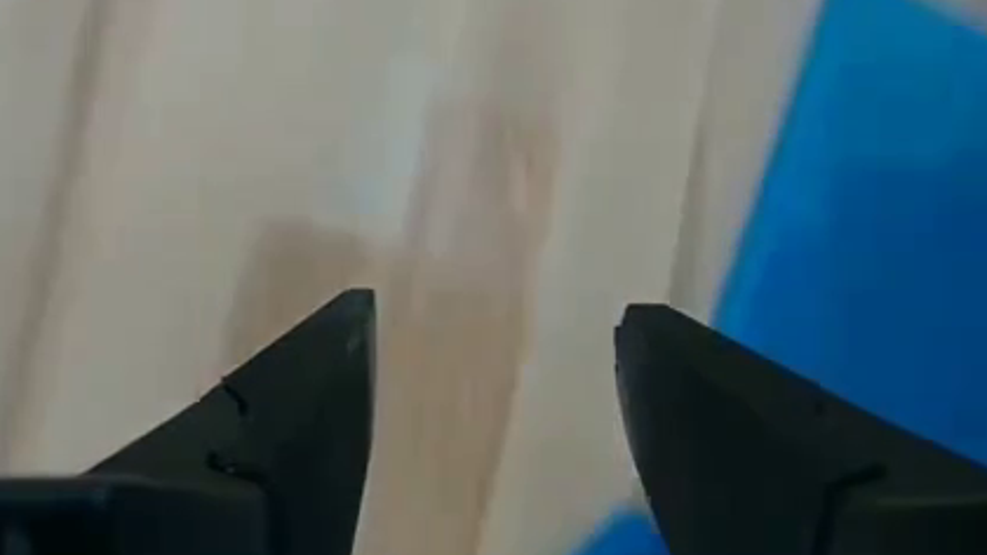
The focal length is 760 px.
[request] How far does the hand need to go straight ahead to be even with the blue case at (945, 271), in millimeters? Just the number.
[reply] 162
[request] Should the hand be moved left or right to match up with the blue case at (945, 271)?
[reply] right
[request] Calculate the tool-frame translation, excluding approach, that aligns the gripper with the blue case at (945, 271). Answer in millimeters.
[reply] right: 184; down: 69
